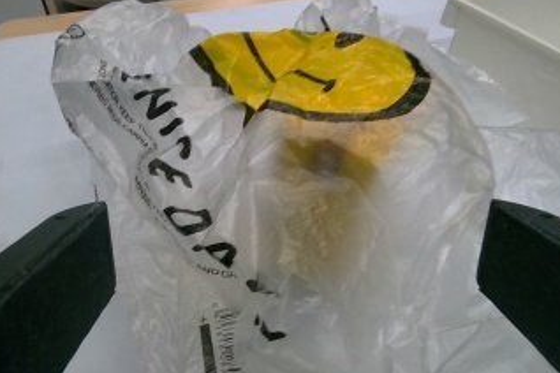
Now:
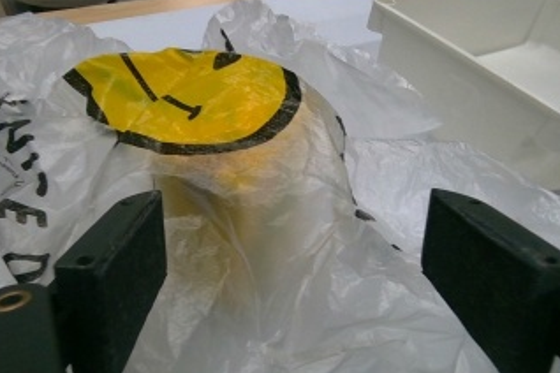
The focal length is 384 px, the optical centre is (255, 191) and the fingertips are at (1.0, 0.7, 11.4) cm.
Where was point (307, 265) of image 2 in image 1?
[449, 233]
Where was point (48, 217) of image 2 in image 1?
[190, 179]
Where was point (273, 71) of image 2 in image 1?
[396, 50]
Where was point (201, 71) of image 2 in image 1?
[322, 50]
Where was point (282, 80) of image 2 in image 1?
[406, 59]
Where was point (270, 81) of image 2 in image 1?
[396, 60]
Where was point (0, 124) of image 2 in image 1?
[141, 92]
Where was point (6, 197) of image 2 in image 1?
[154, 158]
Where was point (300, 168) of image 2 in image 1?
[445, 138]
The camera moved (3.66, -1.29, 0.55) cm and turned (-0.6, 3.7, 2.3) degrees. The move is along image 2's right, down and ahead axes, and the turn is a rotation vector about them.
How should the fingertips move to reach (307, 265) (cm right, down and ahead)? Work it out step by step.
Same point in image 1: (449, 233)
Lens distortion: small
Corrected for the turn = (449, 233) rotated by (0.6, -3.7, -2.3) degrees = (420, 221)
Parallax in x = 420 - 307 = 113 px
Pixels from centre = 420 - 255 = 165 px
Depth = (focal length * move right - pixels from centre * move ahead) / parallax = (384 * 3.66 - 165 * 0.55) / 113 = (1405.44 - 90.75) / 113 = 1314.69 / 113 = 11.6 cm
Right of the camera = (x - centre x) * depth / focal length = (307 - 255) * 11.6 / 384 = 1.6 cm
Down from the camera = (y - centre y) * depth / focal length = (265 - 191) * 11.6 / 384 = 2.2 cm
From the fingertips = (right, down, depth) - fingertips = (1.6, 2.2, 11.6) - (1.0, 0.7, 11.4) = (0.6, 1.5, 0.2) cm
Between the fingers? maybe
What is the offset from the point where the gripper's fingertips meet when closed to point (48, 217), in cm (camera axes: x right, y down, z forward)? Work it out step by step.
Same point in image 1: (190, 179)
Lens distortion: small
Corrected for the turn = (190, 179) rotated by (0.6, -3.7, -2.3) degrees = (164, 178)
Parallax in x = 164 - 48 = 116 px
Pixels from centre = 164 - 255 = -91 px
Depth = (focal length * move right - pixels from centre * move ahead) / parallax = (384 * 3.66 - (-91) * 0.55) / 116 = (1405.44 - (-50.05)) / 116 = 1455.49 / 116 = 12.5 cm
Right of the camera = (x - centre x) * depth / focal length = (48 - 255) * 12.5 / 384 = -6.7 cm
Down from the camera = (y - centre y) * depth / focal length = (217 - 191) * 12.5 / 384 = 0.8 cm
From the fingertips = (right, down, depth) - fingertips = (-6.7, 0.8, 12.5) - (1.0, 0.7, 11.4) = (-7.7, 0.1, 1.1) cm
Between the fingers? no
